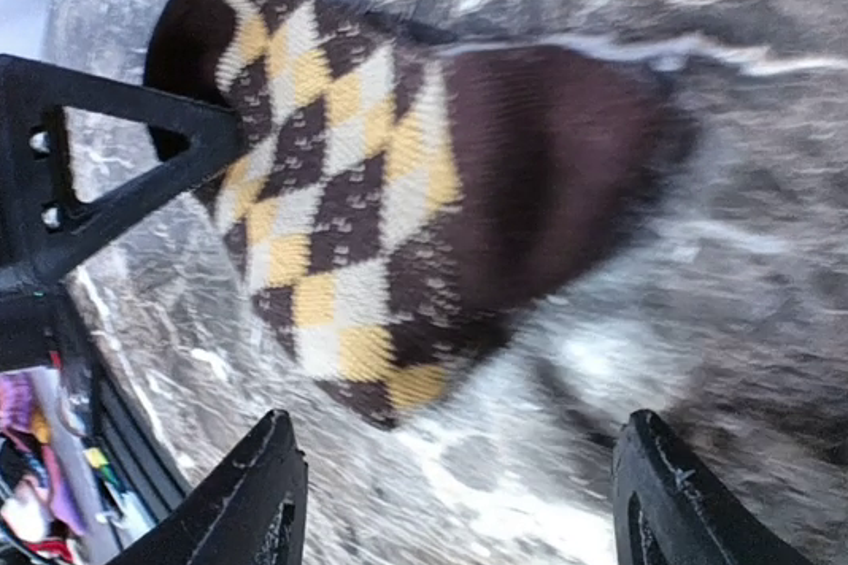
Input: Horizontal and vertical move so the jaws point at the marble @ [788, 307]? (in inches) Roughly is fine. Just the number. Count right and down as positive.
Output: [2, -1]
Input: What's the camera depth reading for the marble @ [788, 307]? (in inches) Roughly is fine. Just the number.
Output: 3
